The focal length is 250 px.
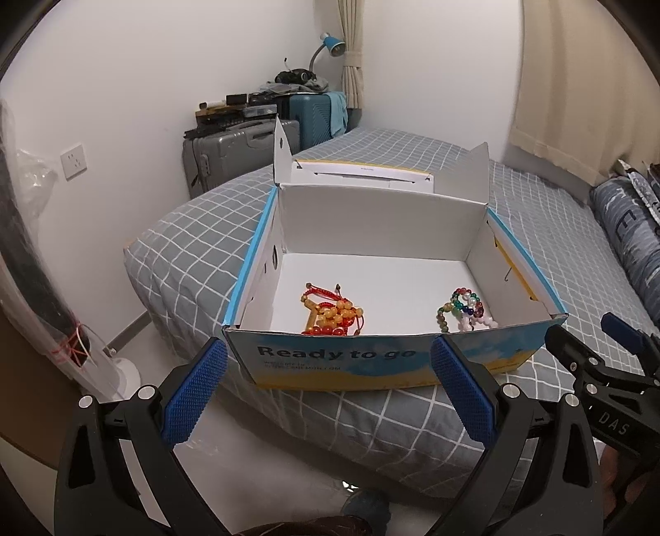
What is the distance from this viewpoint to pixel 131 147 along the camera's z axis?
58.9 centimetres

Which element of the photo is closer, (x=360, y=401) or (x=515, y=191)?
(x=360, y=401)

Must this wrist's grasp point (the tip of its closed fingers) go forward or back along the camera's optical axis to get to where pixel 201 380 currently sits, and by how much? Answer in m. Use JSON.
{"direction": "back", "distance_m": 0.047}

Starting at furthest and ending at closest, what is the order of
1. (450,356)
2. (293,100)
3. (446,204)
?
(293,100) → (446,204) → (450,356)

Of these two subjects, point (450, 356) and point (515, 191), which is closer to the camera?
point (450, 356)

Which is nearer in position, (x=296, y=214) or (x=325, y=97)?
(x=296, y=214)

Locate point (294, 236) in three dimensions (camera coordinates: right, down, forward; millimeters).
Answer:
(-52, -52, 384)

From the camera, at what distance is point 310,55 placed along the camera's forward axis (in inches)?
41.87

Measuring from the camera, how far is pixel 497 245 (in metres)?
0.317

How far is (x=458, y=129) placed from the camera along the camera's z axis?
3.428 feet

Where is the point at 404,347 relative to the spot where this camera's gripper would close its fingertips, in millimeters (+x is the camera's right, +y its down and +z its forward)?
(58, 23, 49)

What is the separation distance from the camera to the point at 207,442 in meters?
0.606

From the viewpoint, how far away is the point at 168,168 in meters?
0.758

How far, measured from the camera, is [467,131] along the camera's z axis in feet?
3.362

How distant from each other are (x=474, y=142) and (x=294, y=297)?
4.203 feet

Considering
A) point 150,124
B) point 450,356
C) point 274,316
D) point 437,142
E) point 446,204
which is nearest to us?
point 450,356

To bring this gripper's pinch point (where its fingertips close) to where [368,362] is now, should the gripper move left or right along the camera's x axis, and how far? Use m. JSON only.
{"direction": "right", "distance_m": 0.034}

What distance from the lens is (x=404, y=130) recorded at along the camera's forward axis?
1.205 m

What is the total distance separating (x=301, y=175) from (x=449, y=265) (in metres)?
0.368

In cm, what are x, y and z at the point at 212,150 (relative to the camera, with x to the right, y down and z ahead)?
(-37.2, -38.7, 69.3)

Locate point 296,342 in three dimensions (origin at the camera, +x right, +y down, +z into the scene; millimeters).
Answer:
(-22, 50, 172)

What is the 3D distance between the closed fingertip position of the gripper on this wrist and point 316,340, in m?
0.042

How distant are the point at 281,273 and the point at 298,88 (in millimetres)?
1028

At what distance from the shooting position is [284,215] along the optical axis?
0.358 meters

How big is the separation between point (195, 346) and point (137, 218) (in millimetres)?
678

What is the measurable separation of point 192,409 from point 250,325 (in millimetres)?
147

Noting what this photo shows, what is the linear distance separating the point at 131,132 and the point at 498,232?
102.7 cm
